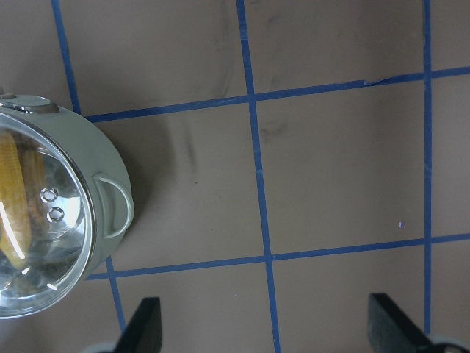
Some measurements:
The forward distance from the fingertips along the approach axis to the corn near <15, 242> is 0.260 m.
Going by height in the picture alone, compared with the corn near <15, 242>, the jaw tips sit lower.
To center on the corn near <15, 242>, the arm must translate left.
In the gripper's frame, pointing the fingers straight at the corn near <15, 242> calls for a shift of 0.288 m left and 0.048 m down.
